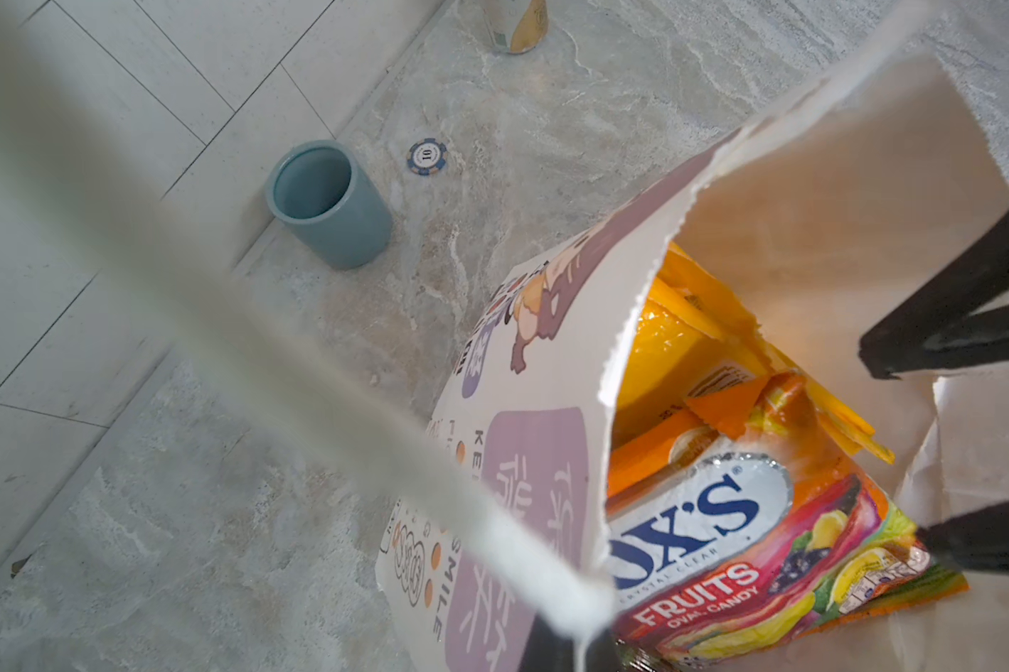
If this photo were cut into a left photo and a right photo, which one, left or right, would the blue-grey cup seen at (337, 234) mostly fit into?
left
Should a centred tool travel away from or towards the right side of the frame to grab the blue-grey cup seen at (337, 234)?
away from
